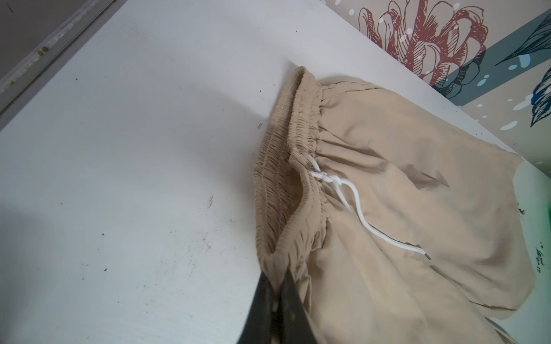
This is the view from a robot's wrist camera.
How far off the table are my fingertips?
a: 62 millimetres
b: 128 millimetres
b
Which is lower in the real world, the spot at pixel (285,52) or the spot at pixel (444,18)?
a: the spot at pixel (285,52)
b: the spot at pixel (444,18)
a
